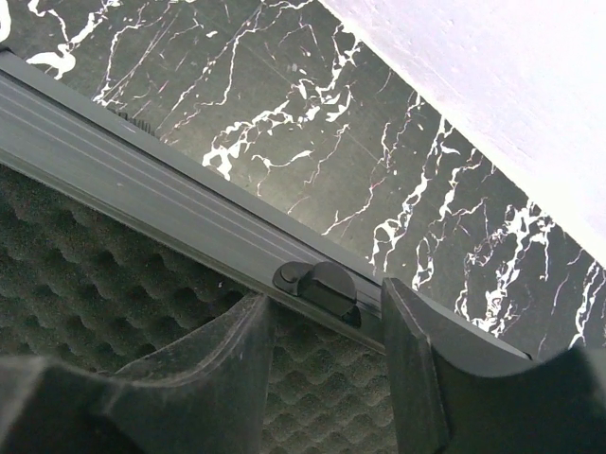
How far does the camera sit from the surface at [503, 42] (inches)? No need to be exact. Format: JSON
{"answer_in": 12}

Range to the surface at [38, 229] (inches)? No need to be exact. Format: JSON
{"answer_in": 6}

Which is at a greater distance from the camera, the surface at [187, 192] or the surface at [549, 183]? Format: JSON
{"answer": "surface at [549, 183]"}

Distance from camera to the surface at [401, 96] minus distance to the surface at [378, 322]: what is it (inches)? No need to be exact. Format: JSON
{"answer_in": 10}

